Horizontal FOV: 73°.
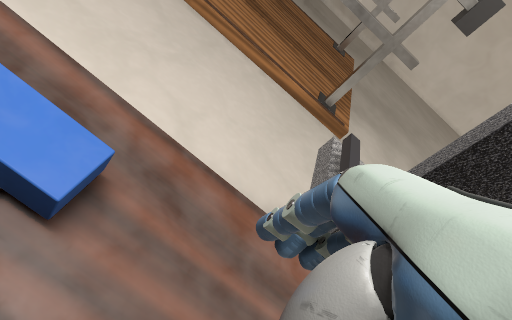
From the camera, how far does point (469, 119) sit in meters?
5.969

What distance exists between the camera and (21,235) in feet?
0.823

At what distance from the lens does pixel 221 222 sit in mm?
378

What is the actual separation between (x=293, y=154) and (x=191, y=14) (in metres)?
1.212

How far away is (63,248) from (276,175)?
163.2 cm

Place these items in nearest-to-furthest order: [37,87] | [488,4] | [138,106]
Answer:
[37,87] → [138,106] → [488,4]

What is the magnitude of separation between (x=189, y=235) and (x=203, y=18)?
2.406 metres

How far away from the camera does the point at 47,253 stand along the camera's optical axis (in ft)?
0.835

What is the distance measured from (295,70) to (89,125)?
2528 millimetres

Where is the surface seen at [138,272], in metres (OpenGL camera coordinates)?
(-0.098, -0.094, -0.288)

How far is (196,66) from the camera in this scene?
6.645 feet

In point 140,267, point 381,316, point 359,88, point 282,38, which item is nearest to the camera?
point 381,316

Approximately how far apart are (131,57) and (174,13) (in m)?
0.708

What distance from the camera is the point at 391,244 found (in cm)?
7.3

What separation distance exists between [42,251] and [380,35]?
8.162ft

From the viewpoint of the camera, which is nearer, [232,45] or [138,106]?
[138,106]

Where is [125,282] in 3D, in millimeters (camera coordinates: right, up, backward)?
(-105, -98, -277)

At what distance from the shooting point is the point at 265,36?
2.766m

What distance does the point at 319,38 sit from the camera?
12.350ft

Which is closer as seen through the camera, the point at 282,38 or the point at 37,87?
the point at 37,87

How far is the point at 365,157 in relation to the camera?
2815 millimetres

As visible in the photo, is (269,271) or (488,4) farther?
(488,4)

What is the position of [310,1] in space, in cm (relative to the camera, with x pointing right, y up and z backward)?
(79.4, 231.1, -503.5)
